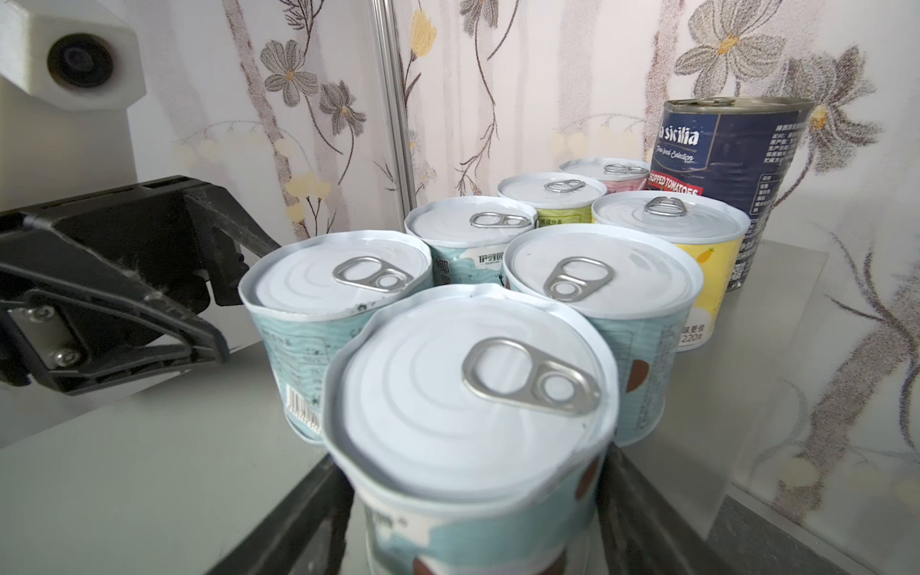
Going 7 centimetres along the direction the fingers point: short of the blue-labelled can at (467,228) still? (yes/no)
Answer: yes
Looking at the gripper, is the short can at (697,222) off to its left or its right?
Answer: right
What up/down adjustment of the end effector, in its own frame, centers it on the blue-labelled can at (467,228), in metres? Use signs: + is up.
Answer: 0.030
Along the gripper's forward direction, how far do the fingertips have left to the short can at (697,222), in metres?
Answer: 0.098
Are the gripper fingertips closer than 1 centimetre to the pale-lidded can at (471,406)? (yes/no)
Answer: no
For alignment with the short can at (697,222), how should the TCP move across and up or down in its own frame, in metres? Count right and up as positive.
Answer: 0.118, 0.035
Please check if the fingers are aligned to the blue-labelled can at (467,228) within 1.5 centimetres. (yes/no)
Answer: no
